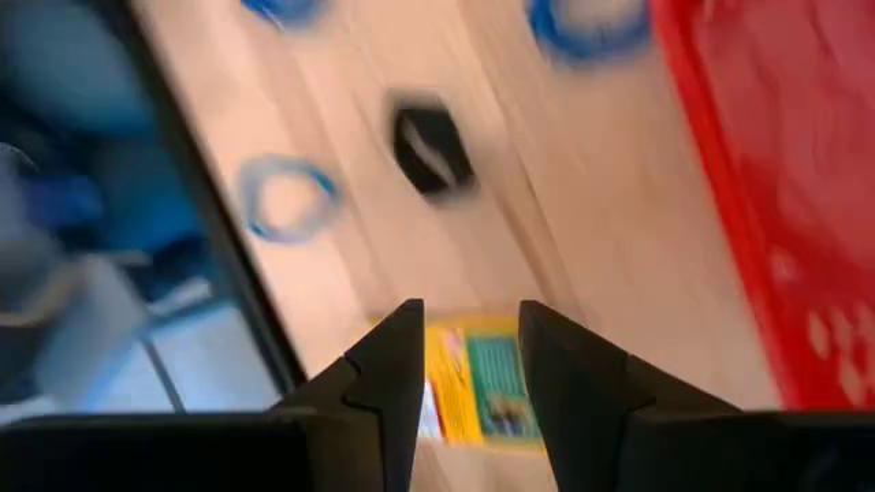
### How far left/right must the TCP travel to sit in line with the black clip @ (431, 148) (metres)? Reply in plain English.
The left-right offset of the black clip @ (431, 148) with respect to the end effector is 0.013 metres left.

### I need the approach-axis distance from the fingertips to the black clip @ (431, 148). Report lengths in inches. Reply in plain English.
To be level with the black clip @ (431, 148), the gripper must still advance 5.0 inches.

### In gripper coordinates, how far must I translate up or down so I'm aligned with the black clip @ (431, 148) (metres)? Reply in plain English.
The TCP, moving up or down in the tool frame to center on the black clip @ (431, 148), needs to go 0.022 metres up.

